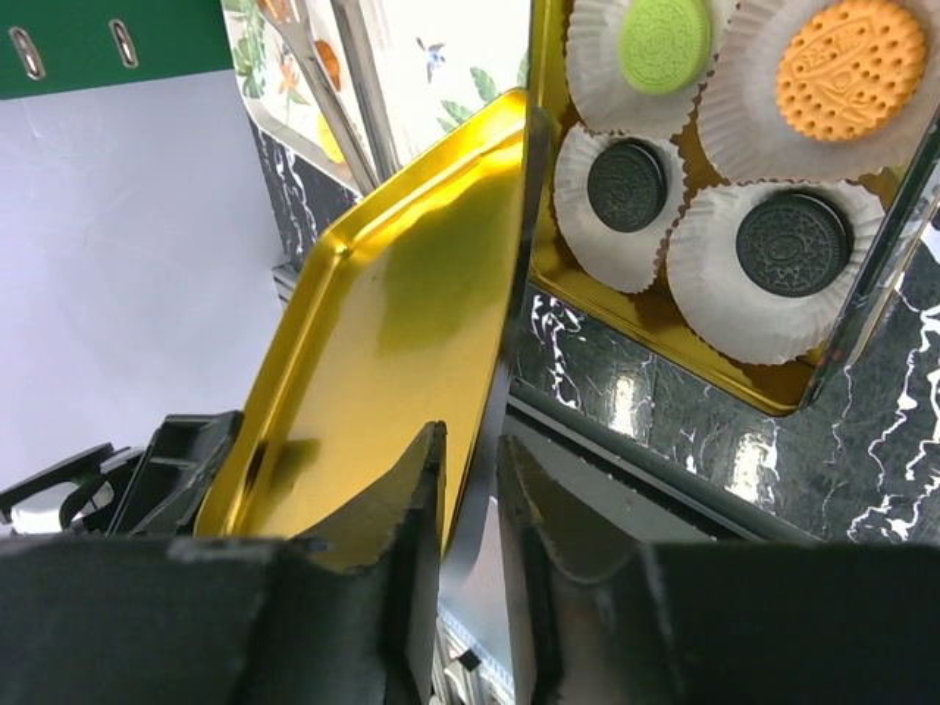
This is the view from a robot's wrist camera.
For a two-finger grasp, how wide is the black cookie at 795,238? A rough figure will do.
2 inches.
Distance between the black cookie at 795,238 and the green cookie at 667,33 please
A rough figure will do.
4 inches.
